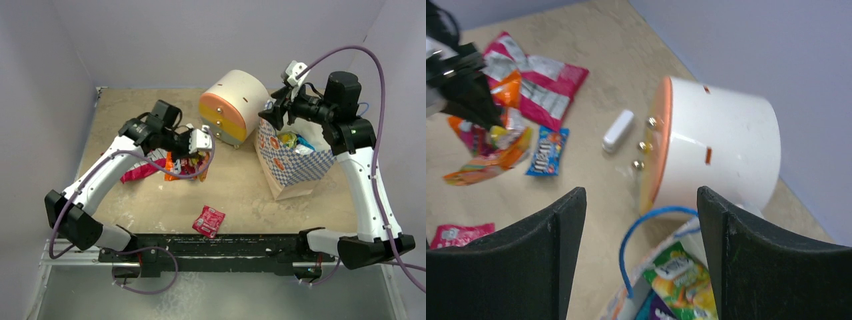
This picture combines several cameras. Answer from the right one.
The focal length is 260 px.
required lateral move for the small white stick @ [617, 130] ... Left.
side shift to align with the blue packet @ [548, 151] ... Left: 19.8 cm.
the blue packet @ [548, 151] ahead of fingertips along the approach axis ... 28.1 cm.
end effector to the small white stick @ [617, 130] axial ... 33.7 cm.
